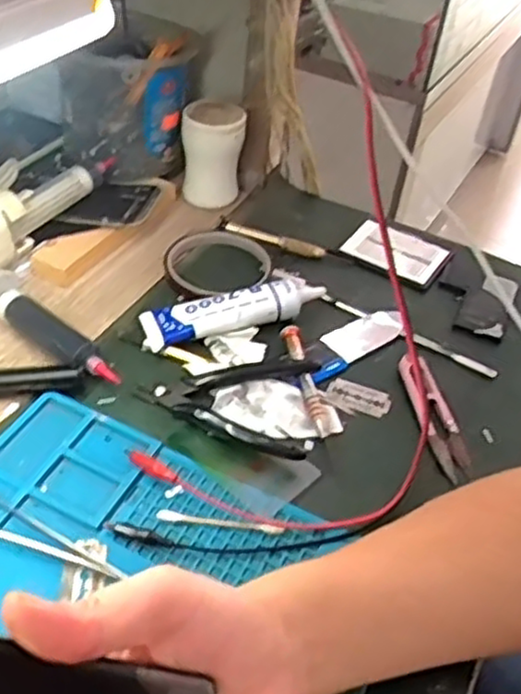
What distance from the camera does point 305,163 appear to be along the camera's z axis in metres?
0.650

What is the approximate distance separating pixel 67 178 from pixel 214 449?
259 mm

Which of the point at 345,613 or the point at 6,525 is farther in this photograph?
the point at 6,525

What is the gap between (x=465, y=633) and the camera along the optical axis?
349 mm

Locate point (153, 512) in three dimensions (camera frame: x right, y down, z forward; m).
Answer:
(-0.062, 0.095, 0.421)

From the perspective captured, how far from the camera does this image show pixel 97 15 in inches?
14.81

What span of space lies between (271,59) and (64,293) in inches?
9.46

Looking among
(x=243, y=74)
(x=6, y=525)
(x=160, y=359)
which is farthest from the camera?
(x=243, y=74)

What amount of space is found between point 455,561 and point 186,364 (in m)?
0.228

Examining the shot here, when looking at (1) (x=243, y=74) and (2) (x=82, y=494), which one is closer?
(2) (x=82, y=494)

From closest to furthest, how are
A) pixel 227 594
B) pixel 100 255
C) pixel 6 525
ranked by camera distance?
pixel 227 594
pixel 6 525
pixel 100 255

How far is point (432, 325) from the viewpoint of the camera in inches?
22.23

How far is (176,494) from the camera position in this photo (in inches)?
16.88

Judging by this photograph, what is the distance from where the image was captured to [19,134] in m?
0.717

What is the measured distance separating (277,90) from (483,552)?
37.5 cm

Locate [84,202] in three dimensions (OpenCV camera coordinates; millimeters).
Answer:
(-149, -122, 604)

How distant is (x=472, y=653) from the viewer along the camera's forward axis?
35.2 centimetres

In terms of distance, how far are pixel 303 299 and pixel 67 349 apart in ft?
0.577

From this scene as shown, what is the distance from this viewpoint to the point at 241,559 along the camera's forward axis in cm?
40.4

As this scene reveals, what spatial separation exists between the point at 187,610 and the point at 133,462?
17.3 centimetres

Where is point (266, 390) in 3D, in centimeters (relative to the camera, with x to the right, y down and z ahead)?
(0.3, 2.9, 49.0)

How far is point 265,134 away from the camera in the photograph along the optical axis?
2.108 ft

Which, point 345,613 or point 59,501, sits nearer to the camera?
point 345,613
